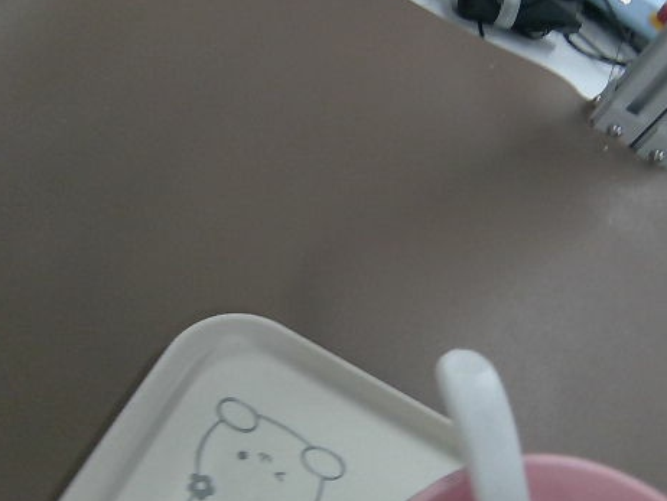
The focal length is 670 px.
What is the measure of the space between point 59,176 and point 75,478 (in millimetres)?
149

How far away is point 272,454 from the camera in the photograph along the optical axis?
29.1 cm

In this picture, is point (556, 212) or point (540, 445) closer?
point (540, 445)

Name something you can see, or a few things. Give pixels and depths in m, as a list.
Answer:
- spoon (493, 477): 0.189 m

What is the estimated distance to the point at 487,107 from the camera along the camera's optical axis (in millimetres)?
426

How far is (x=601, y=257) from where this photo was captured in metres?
0.384

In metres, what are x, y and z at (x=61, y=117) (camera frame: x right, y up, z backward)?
(-0.140, 0.068, -0.355)

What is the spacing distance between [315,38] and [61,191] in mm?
183

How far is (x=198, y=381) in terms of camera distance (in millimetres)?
302

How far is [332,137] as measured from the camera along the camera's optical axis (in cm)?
38.8

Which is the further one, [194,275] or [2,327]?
[194,275]

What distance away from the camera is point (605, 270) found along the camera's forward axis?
380mm

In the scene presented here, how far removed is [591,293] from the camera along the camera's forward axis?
0.369 meters

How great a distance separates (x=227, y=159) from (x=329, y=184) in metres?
0.056

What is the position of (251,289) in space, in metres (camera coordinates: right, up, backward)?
(-0.040, -0.019, -0.328)

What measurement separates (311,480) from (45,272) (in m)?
0.152

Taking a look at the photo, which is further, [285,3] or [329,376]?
[285,3]

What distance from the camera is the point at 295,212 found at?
35.7 centimetres
